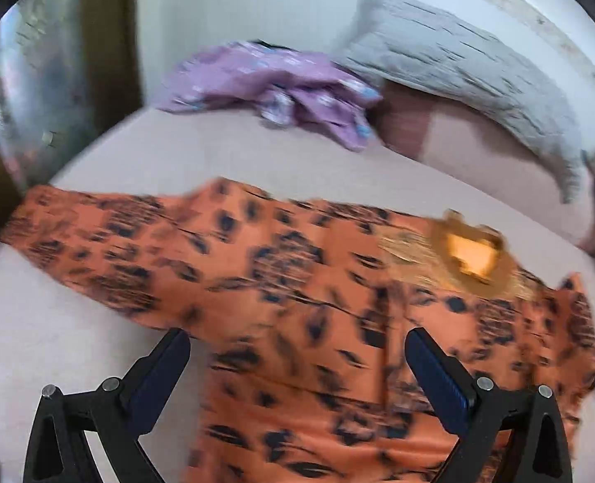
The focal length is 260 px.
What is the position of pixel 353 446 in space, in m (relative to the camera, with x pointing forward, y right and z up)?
(0.124, 0.037, -0.134)

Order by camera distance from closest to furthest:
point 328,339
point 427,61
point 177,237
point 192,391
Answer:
point 192,391
point 328,339
point 177,237
point 427,61

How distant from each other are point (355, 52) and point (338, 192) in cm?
22.9

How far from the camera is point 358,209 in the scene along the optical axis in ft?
0.892

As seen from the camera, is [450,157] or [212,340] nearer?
[212,340]

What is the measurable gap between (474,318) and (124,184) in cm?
43.2

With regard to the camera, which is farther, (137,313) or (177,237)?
(177,237)

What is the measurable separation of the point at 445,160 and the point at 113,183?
54.1 centimetres

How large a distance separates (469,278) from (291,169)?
248 mm

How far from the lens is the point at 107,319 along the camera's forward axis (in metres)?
0.154

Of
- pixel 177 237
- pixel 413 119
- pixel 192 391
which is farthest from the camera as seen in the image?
pixel 413 119

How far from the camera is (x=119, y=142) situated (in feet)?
1.133

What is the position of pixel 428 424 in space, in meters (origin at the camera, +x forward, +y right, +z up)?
(0.131, 0.097, -0.132)

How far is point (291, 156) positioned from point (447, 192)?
9.84 inches

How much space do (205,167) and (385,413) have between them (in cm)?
32.6

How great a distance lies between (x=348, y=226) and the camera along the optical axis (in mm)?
251

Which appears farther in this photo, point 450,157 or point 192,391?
point 450,157

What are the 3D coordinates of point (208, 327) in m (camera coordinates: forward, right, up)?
(0.167, -0.064, -0.061)

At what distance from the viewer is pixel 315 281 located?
0.672 ft

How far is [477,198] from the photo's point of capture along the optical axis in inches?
14.52

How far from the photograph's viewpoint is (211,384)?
0.462 ft

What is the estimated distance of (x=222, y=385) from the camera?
0.141 m

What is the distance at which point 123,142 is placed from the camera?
13.54 inches
